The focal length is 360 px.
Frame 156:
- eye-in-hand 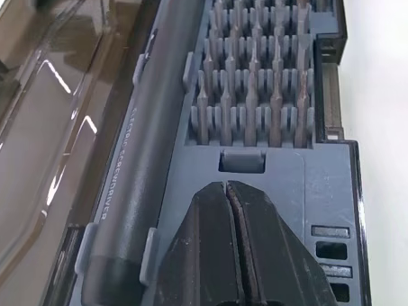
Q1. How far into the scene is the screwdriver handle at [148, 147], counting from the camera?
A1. 107 millimeters

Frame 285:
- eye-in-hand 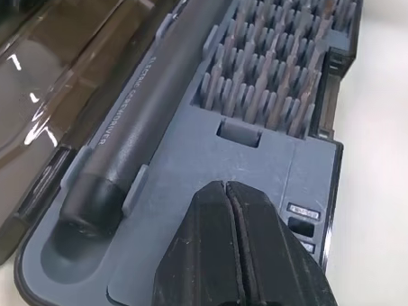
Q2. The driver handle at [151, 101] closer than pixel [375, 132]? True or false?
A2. true

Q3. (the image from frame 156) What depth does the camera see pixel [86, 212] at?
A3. 121 millimeters

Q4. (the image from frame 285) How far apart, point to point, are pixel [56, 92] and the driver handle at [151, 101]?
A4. 46 millimeters

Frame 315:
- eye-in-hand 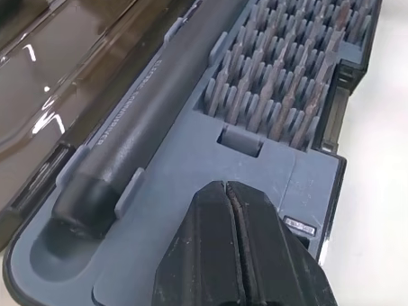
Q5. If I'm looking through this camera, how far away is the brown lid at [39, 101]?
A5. 135 millimeters

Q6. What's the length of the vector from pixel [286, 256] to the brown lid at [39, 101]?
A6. 113 millimeters

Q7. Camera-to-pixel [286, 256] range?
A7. 63 millimeters

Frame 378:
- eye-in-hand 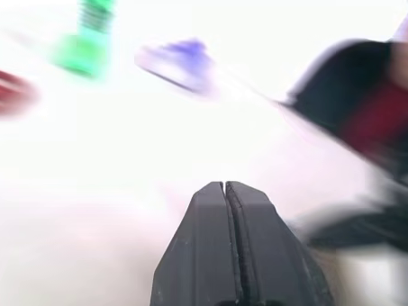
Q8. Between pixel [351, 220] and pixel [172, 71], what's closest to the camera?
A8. pixel [351, 220]

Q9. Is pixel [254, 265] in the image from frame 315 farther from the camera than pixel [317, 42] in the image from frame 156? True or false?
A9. false

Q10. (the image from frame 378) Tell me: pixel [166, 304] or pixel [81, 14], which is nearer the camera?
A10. pixel [166, 304]

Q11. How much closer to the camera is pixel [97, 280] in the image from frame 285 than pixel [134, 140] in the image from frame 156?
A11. 20 millimeters

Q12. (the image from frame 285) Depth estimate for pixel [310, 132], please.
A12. 124 millimeters

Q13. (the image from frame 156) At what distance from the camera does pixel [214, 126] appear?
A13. 119 millimeters

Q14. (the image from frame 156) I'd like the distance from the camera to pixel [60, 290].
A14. 100 millimeters

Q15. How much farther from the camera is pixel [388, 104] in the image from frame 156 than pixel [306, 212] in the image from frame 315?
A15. 33 millimeters

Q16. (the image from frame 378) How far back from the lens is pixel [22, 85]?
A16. 380 millimeters

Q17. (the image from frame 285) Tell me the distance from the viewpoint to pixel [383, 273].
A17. 118 millimeters

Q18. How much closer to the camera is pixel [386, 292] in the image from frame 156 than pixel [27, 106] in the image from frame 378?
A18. 245 millimeters

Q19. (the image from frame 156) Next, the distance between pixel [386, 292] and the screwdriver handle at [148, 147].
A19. 83 millimeters

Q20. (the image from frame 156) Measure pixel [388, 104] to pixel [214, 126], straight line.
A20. 70 millimeters

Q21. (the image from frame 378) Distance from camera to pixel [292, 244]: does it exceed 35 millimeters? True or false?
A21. true

